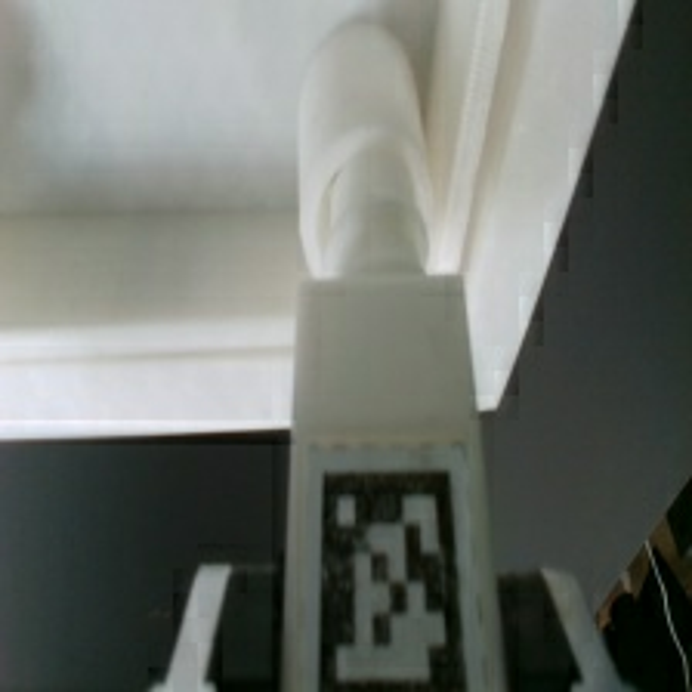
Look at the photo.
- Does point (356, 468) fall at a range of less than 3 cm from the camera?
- no
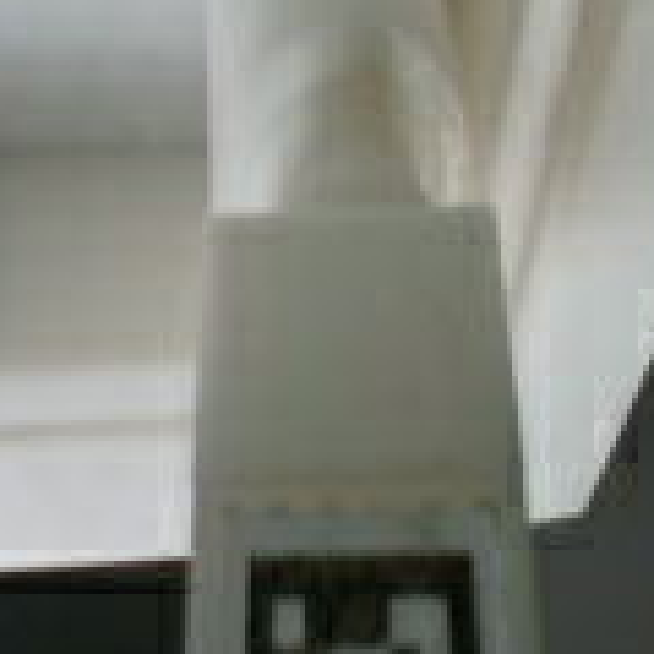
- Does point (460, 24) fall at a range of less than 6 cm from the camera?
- no
